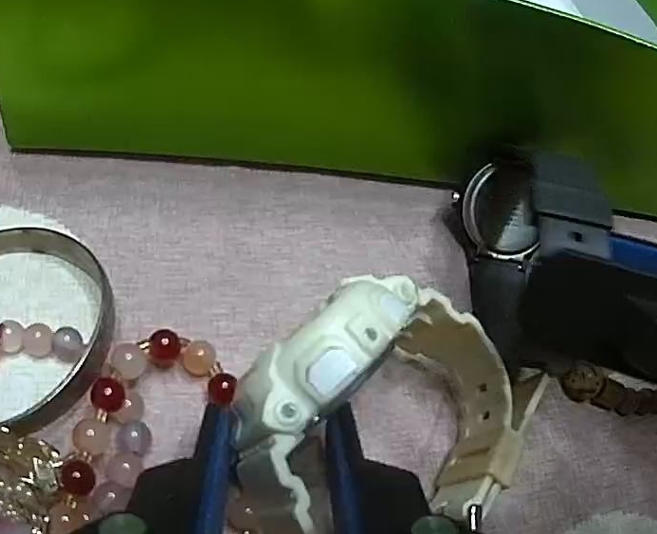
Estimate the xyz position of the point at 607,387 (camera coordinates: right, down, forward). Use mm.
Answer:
(84, 35, 158)

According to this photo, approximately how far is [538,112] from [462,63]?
33mm

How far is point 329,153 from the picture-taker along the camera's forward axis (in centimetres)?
17.4

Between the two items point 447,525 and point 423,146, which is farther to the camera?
point 423,146

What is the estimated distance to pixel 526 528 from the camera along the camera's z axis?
13.4 centimetres

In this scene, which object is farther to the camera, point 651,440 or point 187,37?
point 651,440

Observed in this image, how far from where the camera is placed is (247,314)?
0.150 meters

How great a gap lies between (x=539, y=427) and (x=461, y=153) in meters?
0.086

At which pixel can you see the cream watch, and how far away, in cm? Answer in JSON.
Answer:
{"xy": [352, 354], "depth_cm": 10.8}

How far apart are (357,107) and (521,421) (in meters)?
0.094

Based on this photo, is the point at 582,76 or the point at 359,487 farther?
the point at 582,76

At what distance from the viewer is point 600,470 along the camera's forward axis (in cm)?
14.8

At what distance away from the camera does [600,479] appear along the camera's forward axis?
147 millimetres

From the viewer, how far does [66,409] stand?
0.117 meters

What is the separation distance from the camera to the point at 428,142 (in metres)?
0.174

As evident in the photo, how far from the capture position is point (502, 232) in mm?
165

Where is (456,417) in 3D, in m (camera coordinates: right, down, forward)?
(0.034, 0.039, 0.148)

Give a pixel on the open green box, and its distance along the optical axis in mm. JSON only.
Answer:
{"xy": [352, 69], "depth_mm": 147}

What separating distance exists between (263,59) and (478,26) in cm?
5.6

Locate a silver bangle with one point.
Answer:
[10, 325]
